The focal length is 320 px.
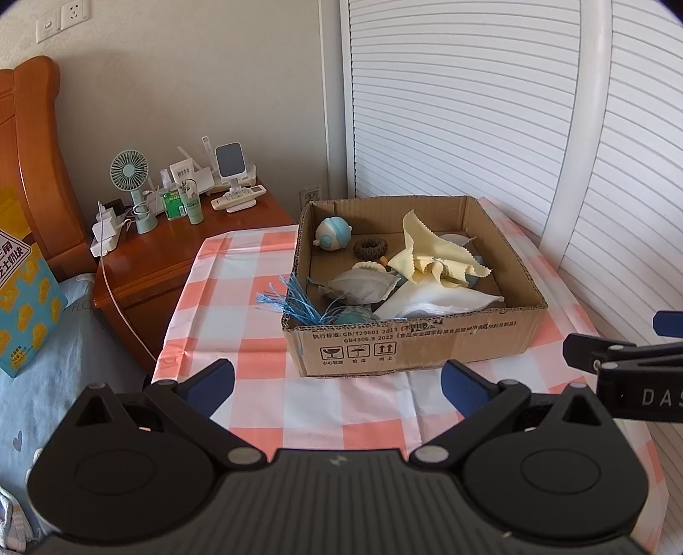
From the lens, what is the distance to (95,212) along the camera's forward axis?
742mm

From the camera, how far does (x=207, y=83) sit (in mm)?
717

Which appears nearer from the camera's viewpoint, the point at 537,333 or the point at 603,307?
the point at 537,333

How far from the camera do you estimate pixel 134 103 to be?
0.638 m

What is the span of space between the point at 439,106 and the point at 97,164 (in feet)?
3.025

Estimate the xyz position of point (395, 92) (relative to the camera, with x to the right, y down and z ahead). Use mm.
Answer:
(147, -505, 703)

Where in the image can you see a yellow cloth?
(431, 256)

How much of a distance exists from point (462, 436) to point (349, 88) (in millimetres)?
1036

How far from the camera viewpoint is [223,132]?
0.837 m

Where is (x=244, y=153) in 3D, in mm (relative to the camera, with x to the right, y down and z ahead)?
(-294, -422, 909)

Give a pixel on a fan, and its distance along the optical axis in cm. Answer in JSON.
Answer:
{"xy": [130, 179], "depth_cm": 61.4}

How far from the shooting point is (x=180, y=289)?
1.993ft

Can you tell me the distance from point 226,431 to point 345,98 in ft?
3.493

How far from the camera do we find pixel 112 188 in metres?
0.738

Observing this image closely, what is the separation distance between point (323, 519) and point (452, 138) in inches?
28.15

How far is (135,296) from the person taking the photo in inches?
22.02

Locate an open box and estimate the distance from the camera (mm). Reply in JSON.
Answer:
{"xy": [410, 341], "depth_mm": 280}

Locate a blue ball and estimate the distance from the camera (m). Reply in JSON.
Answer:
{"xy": [339, 231], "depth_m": 0.427}

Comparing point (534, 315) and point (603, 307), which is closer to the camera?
point (534, 315)

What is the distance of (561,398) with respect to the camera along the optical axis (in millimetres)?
72

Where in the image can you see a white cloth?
(435,299)

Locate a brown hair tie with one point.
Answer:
(371, 248)

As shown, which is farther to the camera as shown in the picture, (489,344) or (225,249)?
(225,249)
